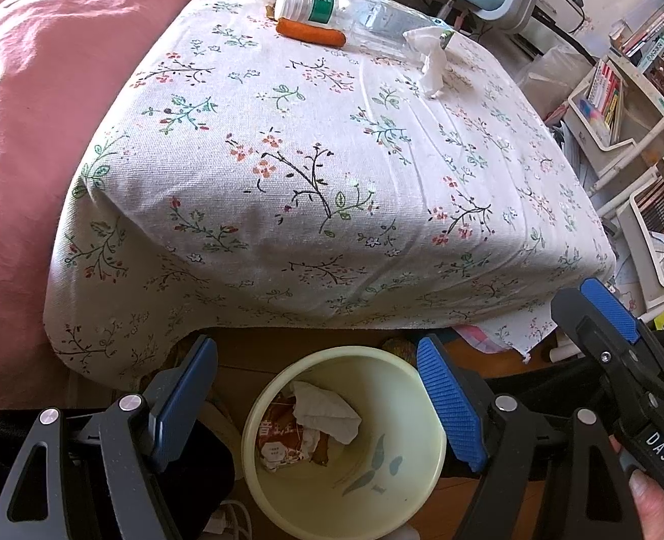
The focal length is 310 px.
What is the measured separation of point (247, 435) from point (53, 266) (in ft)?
0.711

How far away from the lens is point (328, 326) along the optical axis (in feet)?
1.200

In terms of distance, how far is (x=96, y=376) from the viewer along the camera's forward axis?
0.188m

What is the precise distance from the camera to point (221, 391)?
0.469 metres

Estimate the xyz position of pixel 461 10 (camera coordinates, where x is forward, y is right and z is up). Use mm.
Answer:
(1104, 719, 1346)

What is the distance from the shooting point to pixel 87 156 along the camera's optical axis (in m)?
0.121

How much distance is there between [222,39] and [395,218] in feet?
0.683

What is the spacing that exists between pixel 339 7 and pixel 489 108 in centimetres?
21.3

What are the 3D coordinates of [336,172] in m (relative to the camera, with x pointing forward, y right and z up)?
(0.166, 0.003, 0.053)

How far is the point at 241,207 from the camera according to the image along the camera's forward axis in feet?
0.506

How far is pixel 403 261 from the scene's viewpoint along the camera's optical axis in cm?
20.9

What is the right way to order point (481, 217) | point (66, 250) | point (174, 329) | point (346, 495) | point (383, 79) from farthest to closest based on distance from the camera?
point (346, 495)
point (174, 329)
point (383, 79)
point (481, 217)
point (66, 250)

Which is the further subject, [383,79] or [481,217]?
[383,79]

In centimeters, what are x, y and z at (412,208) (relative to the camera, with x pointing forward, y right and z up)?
(17.7, 4.8, 3.6)

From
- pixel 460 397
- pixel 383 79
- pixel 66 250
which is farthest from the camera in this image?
pixel 383 79

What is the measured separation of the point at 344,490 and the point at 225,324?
30.7 cm

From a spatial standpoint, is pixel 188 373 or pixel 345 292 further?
pixel 345 292

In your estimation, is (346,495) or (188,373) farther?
(346,495)

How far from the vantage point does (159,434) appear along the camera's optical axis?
64mm

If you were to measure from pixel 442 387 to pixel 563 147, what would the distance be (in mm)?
1106

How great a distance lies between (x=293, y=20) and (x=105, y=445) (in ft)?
1.069

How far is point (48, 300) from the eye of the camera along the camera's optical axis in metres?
0.137

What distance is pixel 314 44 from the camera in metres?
0.237
